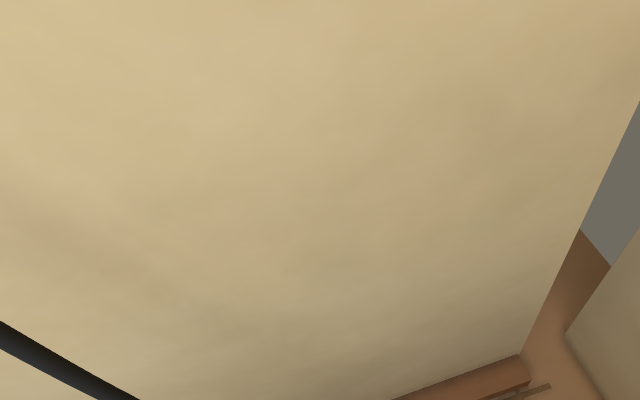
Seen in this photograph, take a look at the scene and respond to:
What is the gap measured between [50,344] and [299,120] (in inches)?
17.23

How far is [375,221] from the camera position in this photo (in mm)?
496

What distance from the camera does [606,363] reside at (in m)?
1.13

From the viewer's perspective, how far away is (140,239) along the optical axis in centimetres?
40.7

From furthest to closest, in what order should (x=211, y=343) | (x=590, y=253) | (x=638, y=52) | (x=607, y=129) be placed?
(x=590, y=253)
(x=211, y=343)
(x=607, y=129)
(x=638, y=52)

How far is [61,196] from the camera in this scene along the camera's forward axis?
34.1cm

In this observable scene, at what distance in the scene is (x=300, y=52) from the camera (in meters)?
0.30

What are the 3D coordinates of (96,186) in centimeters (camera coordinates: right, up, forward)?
(-18.8, 1.1, 34.3)

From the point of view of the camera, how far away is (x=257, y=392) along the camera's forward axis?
34.51 inches

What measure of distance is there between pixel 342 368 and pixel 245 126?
72.8cm

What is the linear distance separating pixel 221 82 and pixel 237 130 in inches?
1.86

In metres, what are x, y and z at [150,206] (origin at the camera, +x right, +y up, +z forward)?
(-0.157, -0.006, 0.377)

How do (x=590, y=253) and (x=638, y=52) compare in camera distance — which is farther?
(x=590, y=253)

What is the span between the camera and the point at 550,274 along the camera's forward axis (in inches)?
31.68

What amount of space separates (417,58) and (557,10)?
121mm

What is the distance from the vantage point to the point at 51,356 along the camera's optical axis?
12.96 inches

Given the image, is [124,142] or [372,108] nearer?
[124,142]

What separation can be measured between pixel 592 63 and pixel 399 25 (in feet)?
0.71

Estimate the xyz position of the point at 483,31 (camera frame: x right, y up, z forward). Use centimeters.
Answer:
(13.2, 13.6, 32.8)

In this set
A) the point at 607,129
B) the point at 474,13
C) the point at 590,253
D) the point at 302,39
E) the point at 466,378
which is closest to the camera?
the point at 302,39

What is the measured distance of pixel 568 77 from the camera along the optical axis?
1.295ft

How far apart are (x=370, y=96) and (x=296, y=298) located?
34.7cm

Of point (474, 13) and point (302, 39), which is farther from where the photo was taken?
point (474, 13)
